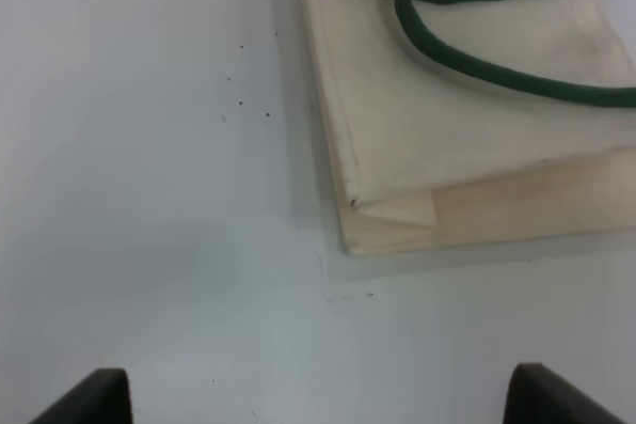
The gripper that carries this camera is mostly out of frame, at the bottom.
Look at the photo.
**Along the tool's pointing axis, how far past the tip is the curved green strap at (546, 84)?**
Something like 28.6 cm.

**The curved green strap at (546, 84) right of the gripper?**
Yes.

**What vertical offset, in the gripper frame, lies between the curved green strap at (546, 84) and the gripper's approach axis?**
I'd say 1.8 cm up.

